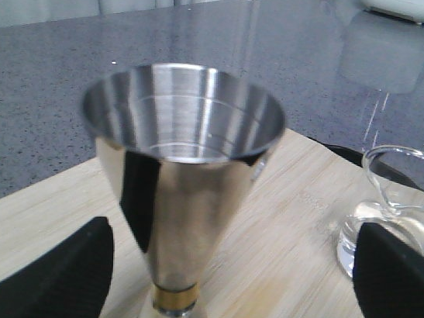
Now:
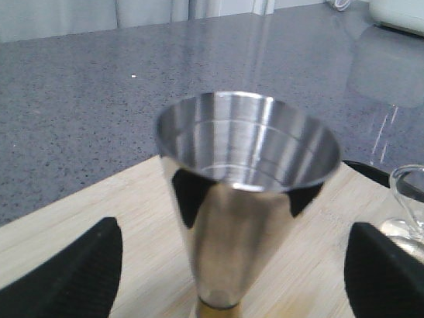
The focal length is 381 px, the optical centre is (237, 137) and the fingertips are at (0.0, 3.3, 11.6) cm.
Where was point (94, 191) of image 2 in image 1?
[65, 178]
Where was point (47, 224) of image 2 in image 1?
[14, 211]
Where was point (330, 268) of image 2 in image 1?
[306, 251]
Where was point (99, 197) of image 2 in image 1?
[69, 183]
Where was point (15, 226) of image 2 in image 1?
out of view
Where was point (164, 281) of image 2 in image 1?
[133, 267]
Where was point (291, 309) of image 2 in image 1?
[263, 293]
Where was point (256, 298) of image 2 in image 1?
[227, 283]
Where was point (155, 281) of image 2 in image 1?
[123, 267]
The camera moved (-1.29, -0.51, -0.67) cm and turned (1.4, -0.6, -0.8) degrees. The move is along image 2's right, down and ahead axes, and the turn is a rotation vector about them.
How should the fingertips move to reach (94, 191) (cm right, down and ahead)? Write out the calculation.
In image 1: (65, 178)
Lens distortion: small
Without the rotation = (65, 178) rotated by (-1.4, 0.6, 0.8) degrees = (69, 185)
Disparity in x = 69 - 94 = -25 px
Pixels from centre = 69 - 237 = -168 px
Depth = (focal length · move right - pixels from centre · move ahead) / disparity = (381 · (-1.29) - (-168) · (-0.67)) / (-25) = (-491.49 - 112.56) / (-25) = -604.05 / (-25) = 24.2 cm
Right of the camera = (x - centre x) · depth / focal length = (94 - 237) · 24.2 / 381 = -9.1 cm
Down from the camera = (y - centre y) · depth / focal length = (191 - 137) · 24.2 / 381 = 3.4 cm
Offset = (right, down, depth) - fingertips = (-9.1, 3.4, 24.2) - (0.0, 3.3, 11.6) = (-9.1, 0.1, 12.6) cm
Between the fingers? no
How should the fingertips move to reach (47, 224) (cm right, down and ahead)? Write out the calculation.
In image 1: (14, 211)
Lens distortion: small
Without the rotation = (14, 211) rotated by (-1.4, 0.6, 0.8) degrees = (17, 217)
Disparity in x = 17 - 47 = -30 px
Pixels from centre = 17 - 237 = -220 px
Depth = (focal length · move right - pixels from centre · move ahead) / disparity = (381 · (-1.29) - (-220) · (-0.67)) / (-30) = (-491.49 - 147.4) / (-30) = -638.89 / (-30) = 21.3 cm
Right of the camera = (x - centre x) · depth / focal length = (47 - 237) · 21.3 / 381 = -10.6 cm
Down from the camera = (y - centre y) · depth / focal length = (224 - 137) · 21.3 / 381 = 4.9 cm
Offset = (right, down, depth) - fingertips = (-10.6, 4.9, 21.3) - (0.0, 3.3, 11.6) = (-10.6, 1.6, 9.7) cm
Between the fingers? no
